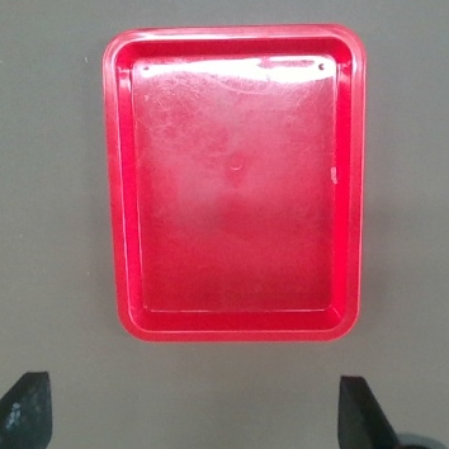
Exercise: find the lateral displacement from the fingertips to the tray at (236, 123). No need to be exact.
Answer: right: 2 cm
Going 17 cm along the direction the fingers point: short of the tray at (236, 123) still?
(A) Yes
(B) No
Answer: A
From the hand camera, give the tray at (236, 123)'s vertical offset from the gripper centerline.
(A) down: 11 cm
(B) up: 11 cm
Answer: B
